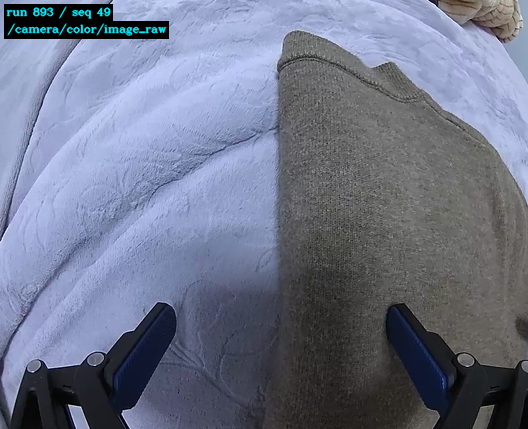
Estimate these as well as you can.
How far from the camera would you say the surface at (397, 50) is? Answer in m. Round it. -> about 0.16m
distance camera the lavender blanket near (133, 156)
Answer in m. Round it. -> about 0.12m
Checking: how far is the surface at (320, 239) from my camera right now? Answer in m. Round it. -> about 0.11m
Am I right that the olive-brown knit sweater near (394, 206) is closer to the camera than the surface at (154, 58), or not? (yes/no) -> yes
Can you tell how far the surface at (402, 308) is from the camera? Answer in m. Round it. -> about 0.10m
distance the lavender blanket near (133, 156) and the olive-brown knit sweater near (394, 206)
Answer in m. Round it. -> about 0.14m
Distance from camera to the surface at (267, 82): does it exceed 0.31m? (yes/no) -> no
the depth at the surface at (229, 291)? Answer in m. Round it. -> about 0.12m
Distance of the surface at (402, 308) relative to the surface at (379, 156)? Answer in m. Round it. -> about 0.08m
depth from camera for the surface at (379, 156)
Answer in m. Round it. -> about 0.12m
